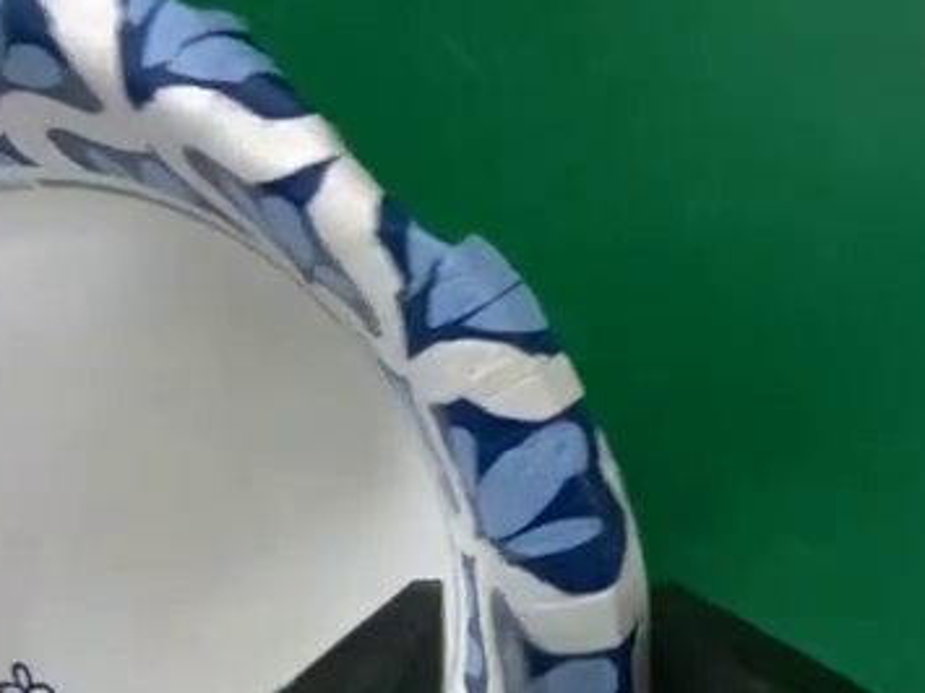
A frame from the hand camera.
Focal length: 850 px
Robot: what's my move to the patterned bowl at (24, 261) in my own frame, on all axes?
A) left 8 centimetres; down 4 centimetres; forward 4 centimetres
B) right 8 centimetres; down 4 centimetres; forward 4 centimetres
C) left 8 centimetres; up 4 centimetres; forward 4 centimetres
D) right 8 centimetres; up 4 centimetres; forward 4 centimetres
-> C) left 8 centimetres; up 4 centimetres; forward 4 centimetres
